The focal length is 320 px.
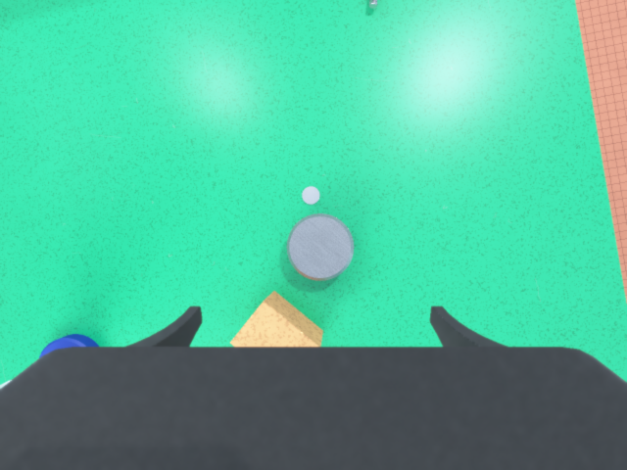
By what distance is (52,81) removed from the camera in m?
0.456

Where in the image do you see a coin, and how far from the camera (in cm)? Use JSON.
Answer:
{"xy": [311, 195], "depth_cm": 42.7}

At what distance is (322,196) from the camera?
428mm

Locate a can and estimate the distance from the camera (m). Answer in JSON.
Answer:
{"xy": [319, 247], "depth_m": 0.395}

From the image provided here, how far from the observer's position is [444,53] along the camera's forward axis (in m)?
0.412

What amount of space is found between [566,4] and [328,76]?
31.1 centimetres

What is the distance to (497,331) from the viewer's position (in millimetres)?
414

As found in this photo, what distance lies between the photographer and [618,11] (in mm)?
1263

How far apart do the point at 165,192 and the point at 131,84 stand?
16.0 cm

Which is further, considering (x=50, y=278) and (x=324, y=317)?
(x=50, y=278)

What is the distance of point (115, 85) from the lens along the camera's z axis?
1.471 ft

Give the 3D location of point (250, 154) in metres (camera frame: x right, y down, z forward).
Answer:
(-0.087, -0.111, 0.435)

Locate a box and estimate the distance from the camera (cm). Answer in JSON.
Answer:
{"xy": [278, 326], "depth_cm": 37.2}

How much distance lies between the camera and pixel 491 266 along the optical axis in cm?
41.3

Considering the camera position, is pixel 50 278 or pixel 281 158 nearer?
pixel 281 158

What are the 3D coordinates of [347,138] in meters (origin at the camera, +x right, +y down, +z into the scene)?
(0.045, -0.130, 0.424)

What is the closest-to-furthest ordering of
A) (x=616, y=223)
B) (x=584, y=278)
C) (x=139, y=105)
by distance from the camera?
1. (x=584, y=278)
2. (x=139, y=105)
3. (x=616, y=223)

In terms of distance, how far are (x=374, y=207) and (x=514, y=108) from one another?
0.218 metres

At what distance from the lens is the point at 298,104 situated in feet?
1.406

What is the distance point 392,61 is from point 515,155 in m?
0.202
